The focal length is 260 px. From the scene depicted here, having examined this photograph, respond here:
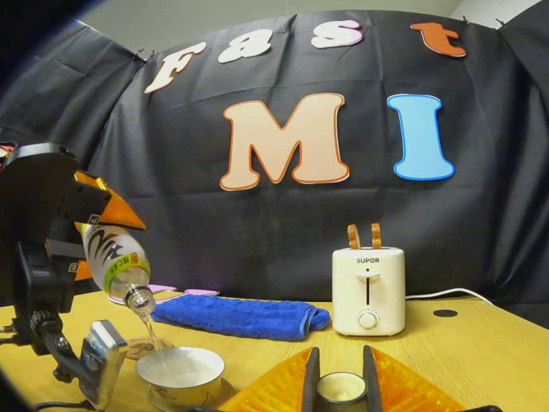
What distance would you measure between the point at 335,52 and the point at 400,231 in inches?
29.99

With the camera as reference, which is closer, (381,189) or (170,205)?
(381,189)

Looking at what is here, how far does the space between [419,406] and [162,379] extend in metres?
0.21

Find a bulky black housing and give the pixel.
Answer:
(31, 194)

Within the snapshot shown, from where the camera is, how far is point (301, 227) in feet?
2.39

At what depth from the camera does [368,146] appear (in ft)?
2.20

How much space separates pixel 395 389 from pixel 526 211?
648 mm

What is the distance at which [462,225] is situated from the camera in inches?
20.15

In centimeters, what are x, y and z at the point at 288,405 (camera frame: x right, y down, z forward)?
(-0.1, 8.6, 7.2)

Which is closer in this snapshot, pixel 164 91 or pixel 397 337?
pixel 397 337

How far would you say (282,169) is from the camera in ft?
2.48

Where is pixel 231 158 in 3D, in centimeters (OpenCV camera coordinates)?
(-14.3, -17.3, 81.9)

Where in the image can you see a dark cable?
(46, 405)

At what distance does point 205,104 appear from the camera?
0.90 m

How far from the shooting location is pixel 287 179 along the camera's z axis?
75.2 centimetres

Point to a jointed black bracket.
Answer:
(58, 350)

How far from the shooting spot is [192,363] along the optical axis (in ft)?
0.68

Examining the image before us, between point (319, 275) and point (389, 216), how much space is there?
274mm

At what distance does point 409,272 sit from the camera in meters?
0.58

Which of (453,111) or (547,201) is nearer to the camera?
(547,201)
